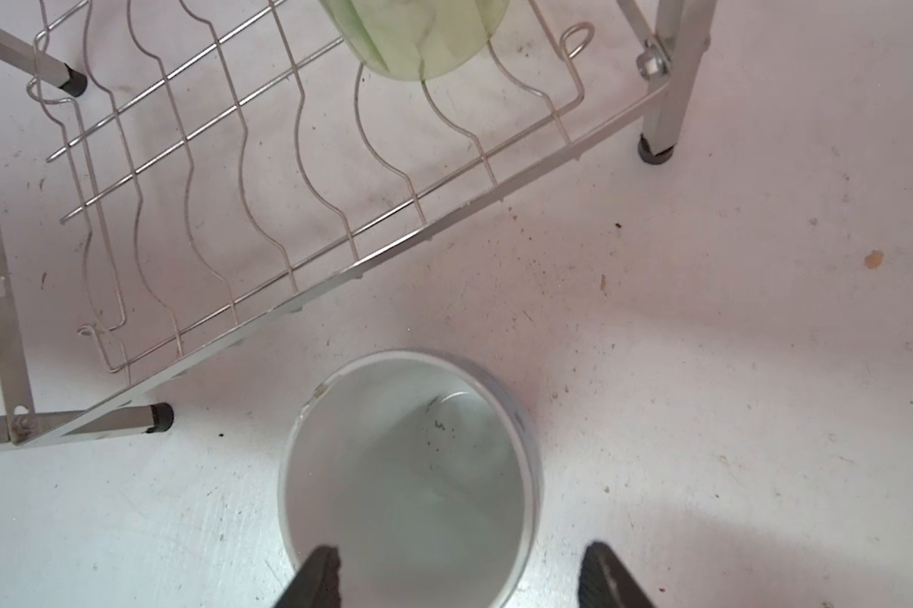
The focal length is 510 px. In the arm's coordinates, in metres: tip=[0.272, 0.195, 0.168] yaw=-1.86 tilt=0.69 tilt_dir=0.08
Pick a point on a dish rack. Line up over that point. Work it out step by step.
Dish rack: pixel (219, 102)
Where the gripper would land: (537, 450)
Offset right in the image ≈ -0.189 m
Offset up in the image ≈ 0.191 m
Image right, in the arm's axes = (cos(yaw), sin(yaw)) = (cos(-1.86), sin(-1.86)) = (-0.285, -0.958)
Image up, in the arm's axes = (-sin(yaw), cos(yaw)) = (0.958, -0.285)
Move = offset right × image right + offset up × image up = -0.189 × (-0.285, -0.958) + 0.191 × (0.958, -0.285) = (0.237, 0.127) m
New position = tip + move = (0.272, 0.195) + (0.237, 0.127) = (0.509, 0.322) m
Length of the move = √(0.237² + 0.127²) = 0.269 m
Lined up before the move (within 0.02 m)? 0.269 ≥ 0.02, so no
